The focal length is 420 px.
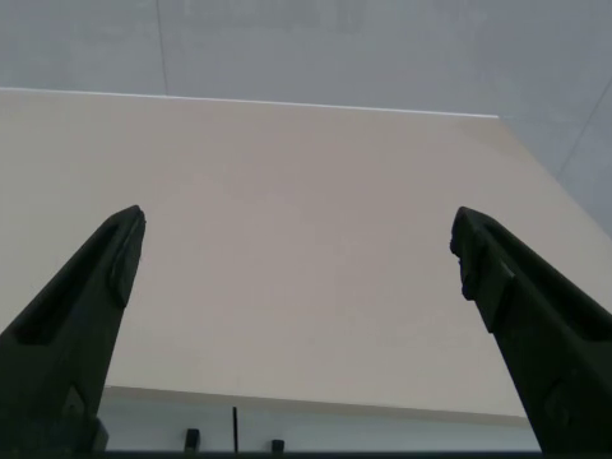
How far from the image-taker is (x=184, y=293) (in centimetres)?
38.2

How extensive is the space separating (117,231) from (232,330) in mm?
273

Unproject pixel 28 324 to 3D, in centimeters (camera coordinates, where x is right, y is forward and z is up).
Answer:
(-5.1, 7.3, -1.8)

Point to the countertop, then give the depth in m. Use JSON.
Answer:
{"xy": [300, 140], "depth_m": 0.608}

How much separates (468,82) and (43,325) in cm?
82.8

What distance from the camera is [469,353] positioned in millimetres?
365

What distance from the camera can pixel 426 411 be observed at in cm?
32.4

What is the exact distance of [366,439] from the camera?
0.36m

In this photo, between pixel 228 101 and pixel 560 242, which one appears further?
pixel 228 101

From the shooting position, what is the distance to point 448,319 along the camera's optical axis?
390 mm

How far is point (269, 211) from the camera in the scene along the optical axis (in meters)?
0.48

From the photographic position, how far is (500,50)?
738 mm

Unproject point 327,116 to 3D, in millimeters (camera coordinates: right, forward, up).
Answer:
(33, 675, 182)

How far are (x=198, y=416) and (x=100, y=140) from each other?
16.22 inches

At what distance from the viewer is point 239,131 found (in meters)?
0.61

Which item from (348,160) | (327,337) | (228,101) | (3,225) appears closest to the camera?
(327,337)

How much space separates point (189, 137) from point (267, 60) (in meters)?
0.24

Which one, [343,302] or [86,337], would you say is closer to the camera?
[86,337]
